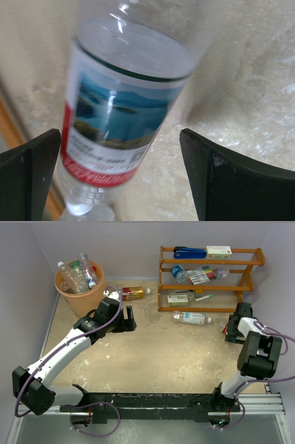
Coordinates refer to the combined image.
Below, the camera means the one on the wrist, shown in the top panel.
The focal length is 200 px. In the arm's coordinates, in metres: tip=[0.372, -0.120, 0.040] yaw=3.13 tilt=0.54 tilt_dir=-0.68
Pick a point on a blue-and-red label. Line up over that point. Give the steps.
Blue-and-red label: pixel (121, 109)
Going straight down, the gripper lands at: (120, 133)
Error right in the picture ≈ 0.012 m
Error up in the picture ≈ 0.037 m
Picture right, in the arm's axes = (cos(yaw), sin(yaw)) = (cos(3.13), sin(3.13)) = (-1.000, 0.012)
Picture up, in the arm's axes = (-sin(yaw), cos(yaw)) = (-0.012, -1.000)
Move = error right × picture right + error up × picture up = 0.012 × (-1.000, 0.012) + 0.037 × (-0.012, -1.000) = (-0.012, -0.037) m
Target = tip + move = (0.372, -0.120) + (-0.012, -0.037) = (0.360, -0.157) m
Length of the move = √((-0.012)² + (-0.037)²) = 0.039 m
Lined up before the move (within 0.02 m)? 0.039 ≥ 0.02, so no
